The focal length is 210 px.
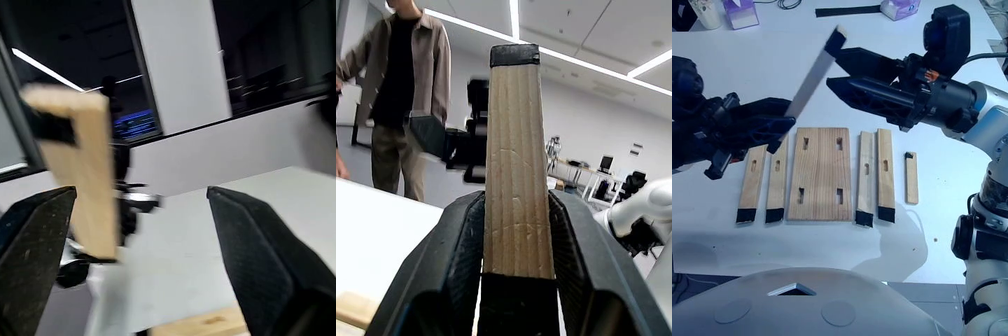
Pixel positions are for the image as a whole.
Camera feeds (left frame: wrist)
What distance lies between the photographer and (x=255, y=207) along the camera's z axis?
0.235ft

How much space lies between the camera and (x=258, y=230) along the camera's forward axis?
0.063m

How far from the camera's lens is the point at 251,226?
6.6 cm

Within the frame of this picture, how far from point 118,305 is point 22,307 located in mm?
421

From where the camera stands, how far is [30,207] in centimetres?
6.6

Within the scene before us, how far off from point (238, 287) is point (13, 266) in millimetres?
72

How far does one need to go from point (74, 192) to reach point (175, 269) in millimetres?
433

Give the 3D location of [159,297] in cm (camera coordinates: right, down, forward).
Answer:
(-1.6, 25.2, 40.0)

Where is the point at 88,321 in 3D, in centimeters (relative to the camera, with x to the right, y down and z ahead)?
(-15.2, 29.3, 38.1)

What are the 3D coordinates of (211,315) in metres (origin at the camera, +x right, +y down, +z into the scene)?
(0.069, 0.233, 0.331)

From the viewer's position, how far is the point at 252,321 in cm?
6.6

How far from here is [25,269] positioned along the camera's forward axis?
0.059 metres

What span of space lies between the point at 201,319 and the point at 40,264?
1.130 feet

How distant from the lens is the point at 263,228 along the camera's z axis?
63 millimetres

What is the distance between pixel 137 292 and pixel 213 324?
0.175 m

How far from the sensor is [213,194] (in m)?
0.096

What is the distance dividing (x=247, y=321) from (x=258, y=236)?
0.102 feet

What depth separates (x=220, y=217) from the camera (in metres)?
0.089
